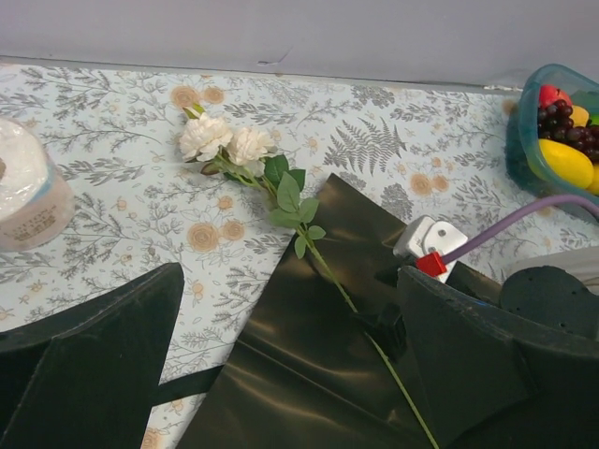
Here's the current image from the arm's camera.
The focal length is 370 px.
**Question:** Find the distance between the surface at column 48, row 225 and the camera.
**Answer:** Approx. 389 mm.

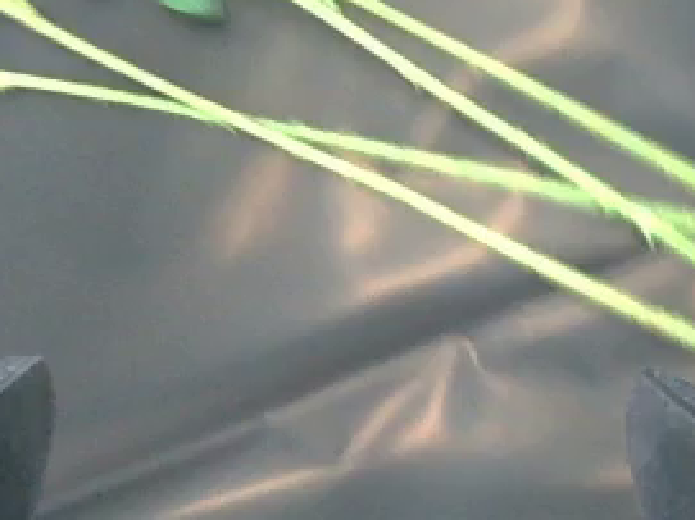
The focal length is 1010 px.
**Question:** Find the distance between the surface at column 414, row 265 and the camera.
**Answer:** Approx. 362 mm.

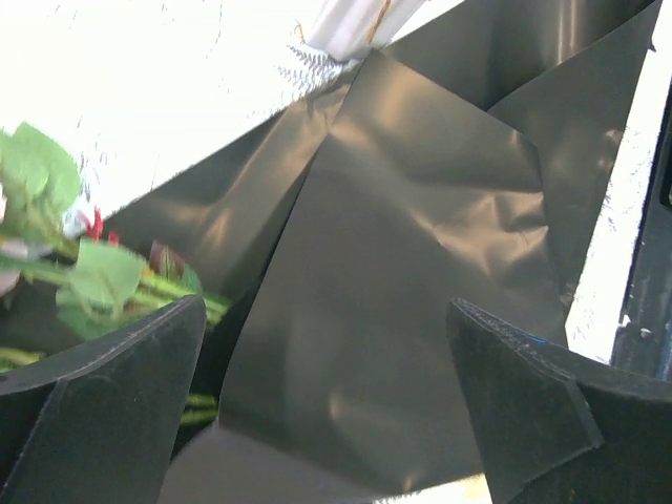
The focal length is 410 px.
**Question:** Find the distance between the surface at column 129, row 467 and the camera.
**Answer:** Approx. 94 mm.

